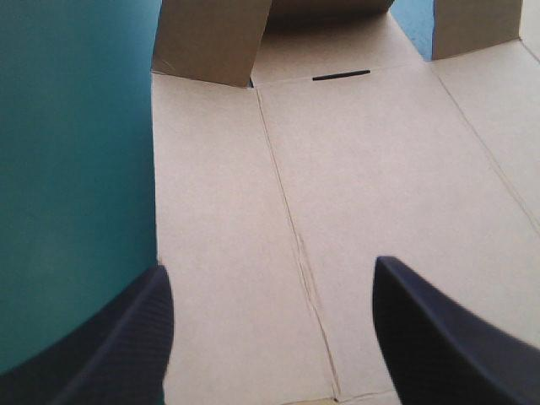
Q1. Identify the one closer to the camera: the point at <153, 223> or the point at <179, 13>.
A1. the point at <153, 223>

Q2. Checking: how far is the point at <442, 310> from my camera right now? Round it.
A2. about 0.09 m

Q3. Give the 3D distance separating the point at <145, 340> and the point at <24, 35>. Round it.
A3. about 0.50 m

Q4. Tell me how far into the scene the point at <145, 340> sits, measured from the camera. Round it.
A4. about 0.10 m

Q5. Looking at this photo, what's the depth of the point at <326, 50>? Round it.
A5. about 0.45 m

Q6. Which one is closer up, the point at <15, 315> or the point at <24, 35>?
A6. the point at <15, 315>

